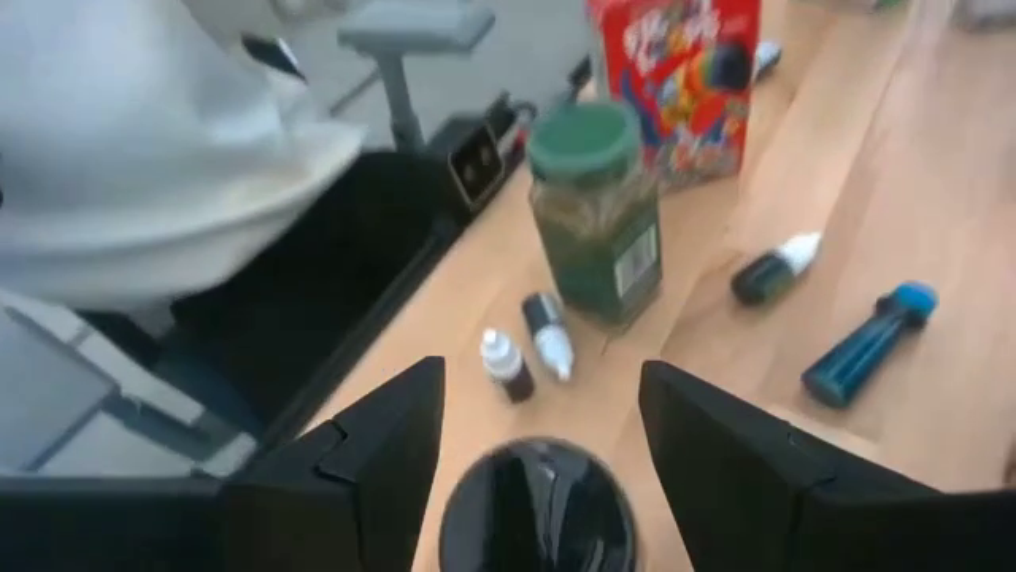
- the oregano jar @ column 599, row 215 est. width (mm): 52
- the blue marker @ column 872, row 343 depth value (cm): 20.9
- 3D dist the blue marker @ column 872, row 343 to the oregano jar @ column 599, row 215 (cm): 12.5
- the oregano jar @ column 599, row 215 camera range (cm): 20.2
